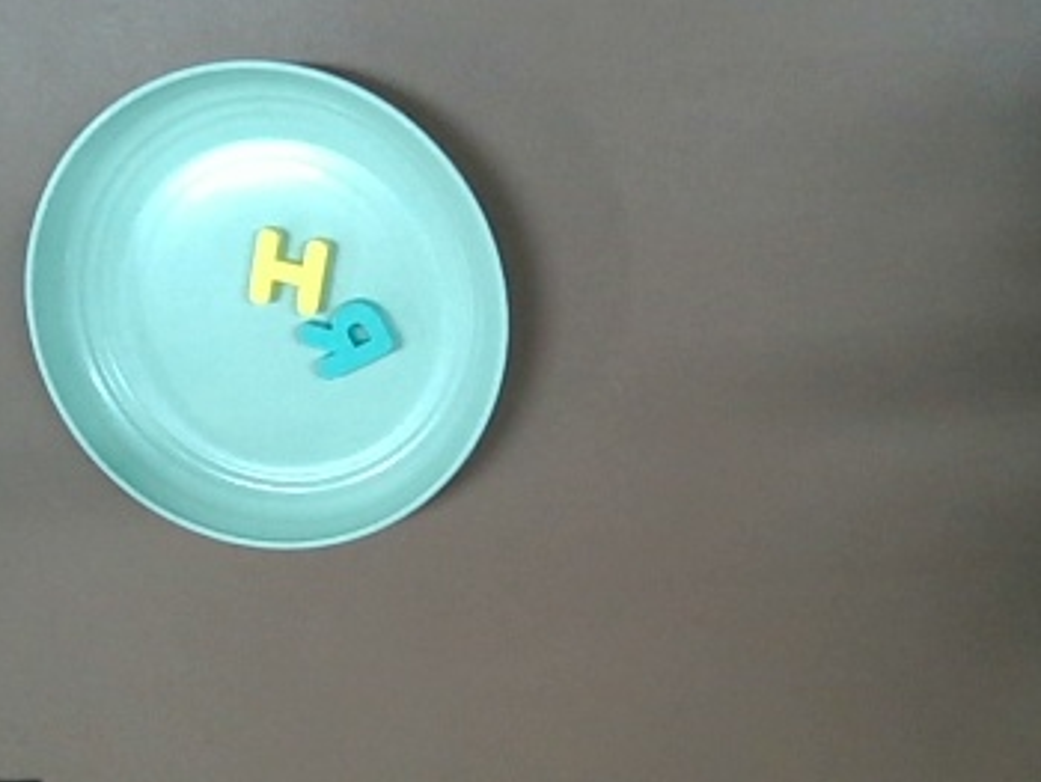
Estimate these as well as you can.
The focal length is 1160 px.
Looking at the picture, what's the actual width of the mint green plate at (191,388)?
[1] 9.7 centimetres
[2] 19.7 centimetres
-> [2]
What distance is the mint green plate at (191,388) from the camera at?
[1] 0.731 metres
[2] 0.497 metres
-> [2]
